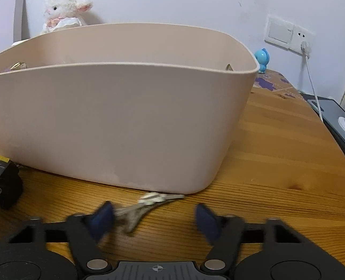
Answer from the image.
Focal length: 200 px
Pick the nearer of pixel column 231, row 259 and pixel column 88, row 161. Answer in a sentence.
Of pixel column 88, row 161 and pixel column 231, row 259, the one nearer the lens is pixel column 231, row 259.
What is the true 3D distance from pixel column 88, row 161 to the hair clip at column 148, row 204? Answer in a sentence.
A straight line from pixel column 88, row 161 to the hair clip at column 148, row 204 would be 6.1 cm long.
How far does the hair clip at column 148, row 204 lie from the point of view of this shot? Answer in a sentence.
The hair clip at column 148, row 204 is at a depth of 16.2 cm.
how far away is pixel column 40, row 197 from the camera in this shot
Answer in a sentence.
The camera sees pixel column 40, row 197 at a depth of 15.7 cm.
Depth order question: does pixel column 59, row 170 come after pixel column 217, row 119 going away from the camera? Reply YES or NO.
YES
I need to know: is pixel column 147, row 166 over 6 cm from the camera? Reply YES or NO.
YES
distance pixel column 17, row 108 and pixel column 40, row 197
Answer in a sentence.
The segment joining pixel column 17, row 108 and pixel column 40, row 197 has a length of 9.4 cm.
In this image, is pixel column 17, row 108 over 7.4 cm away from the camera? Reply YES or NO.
YES
